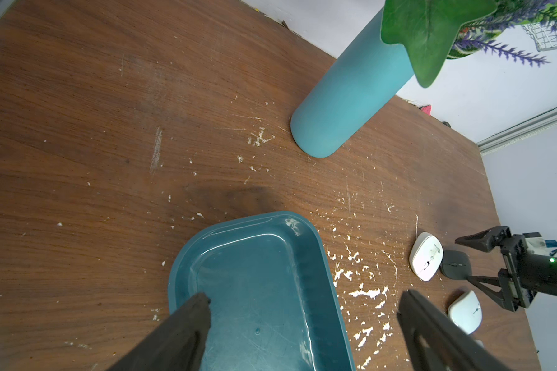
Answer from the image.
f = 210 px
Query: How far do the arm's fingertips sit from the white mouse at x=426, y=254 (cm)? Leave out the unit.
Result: 40.8
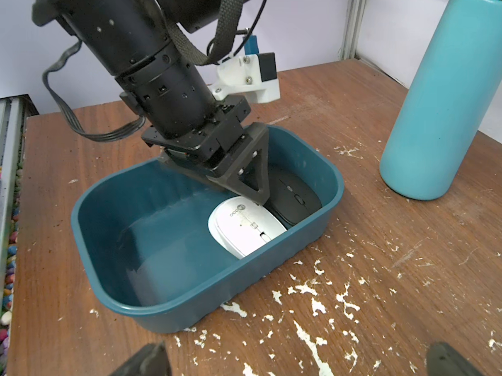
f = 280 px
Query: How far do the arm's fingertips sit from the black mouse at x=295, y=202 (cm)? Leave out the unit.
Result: 23.5
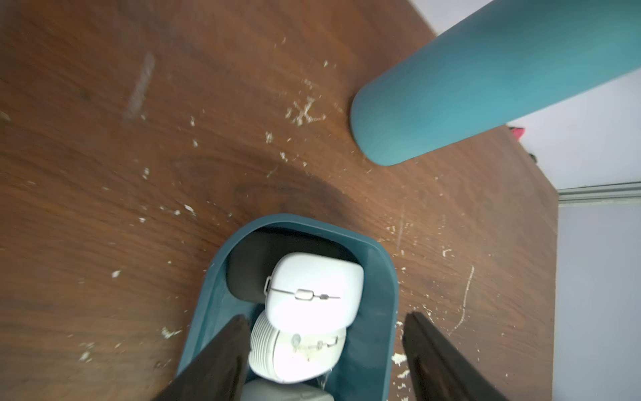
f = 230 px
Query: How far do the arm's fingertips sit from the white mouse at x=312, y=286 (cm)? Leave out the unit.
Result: 7.6
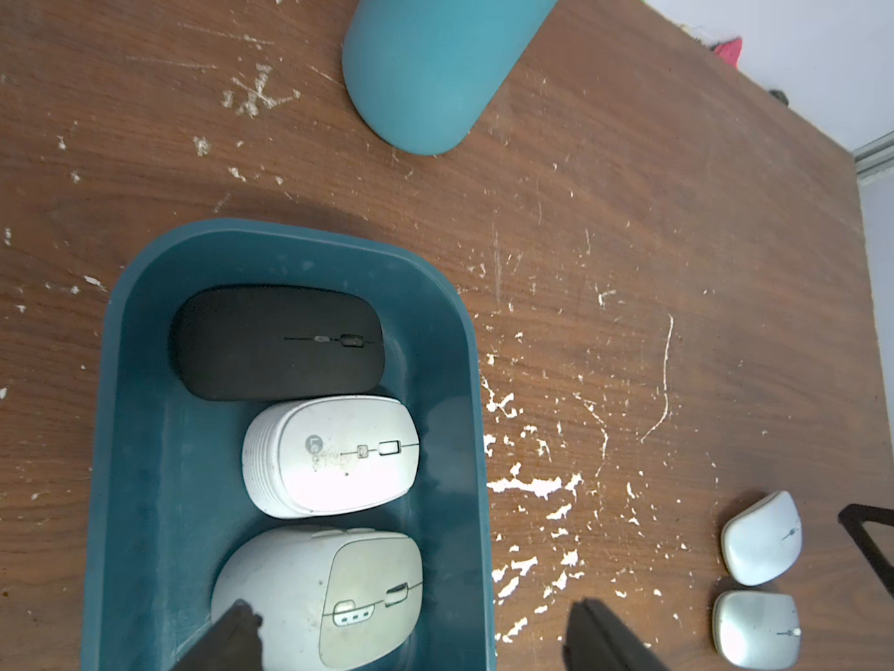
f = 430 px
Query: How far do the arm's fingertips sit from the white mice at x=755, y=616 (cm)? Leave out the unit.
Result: 41.5
